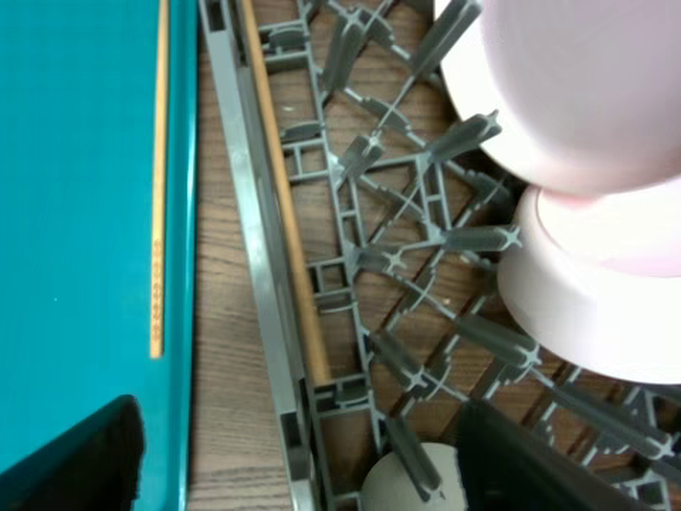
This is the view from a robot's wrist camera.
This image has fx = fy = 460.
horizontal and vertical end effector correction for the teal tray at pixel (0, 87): 18.7 centimeters to the left / 4.7 centimeters up
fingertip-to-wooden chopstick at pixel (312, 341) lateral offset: 0.7 centimeters to the right
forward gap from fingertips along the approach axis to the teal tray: 22.8 centimeters
